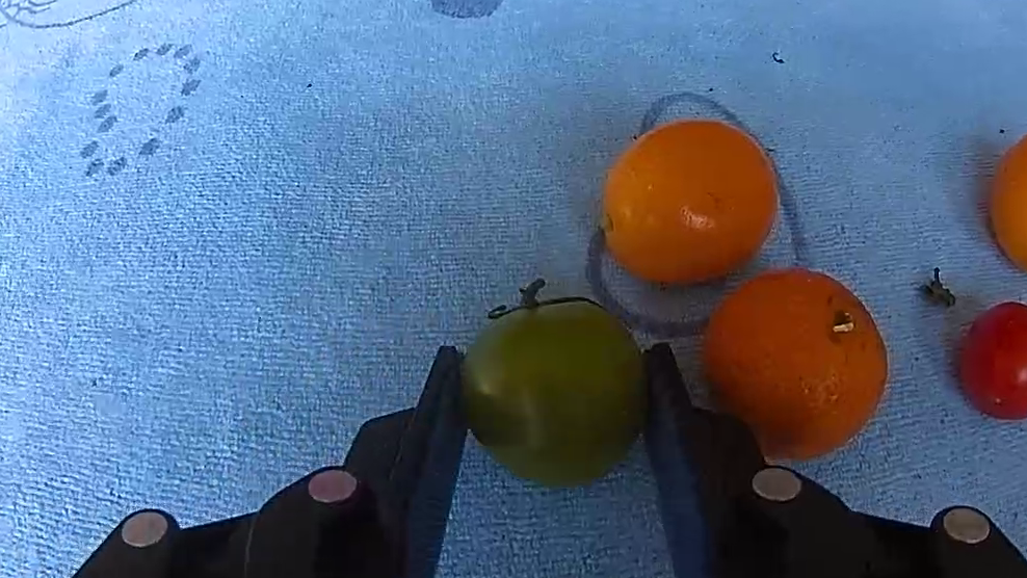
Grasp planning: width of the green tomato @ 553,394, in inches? 1.3 inches.
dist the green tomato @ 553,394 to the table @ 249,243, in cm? 9.7 centimeters.
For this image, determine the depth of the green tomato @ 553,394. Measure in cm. 10.1 centimeters.
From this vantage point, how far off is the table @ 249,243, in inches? 6.0 inches.
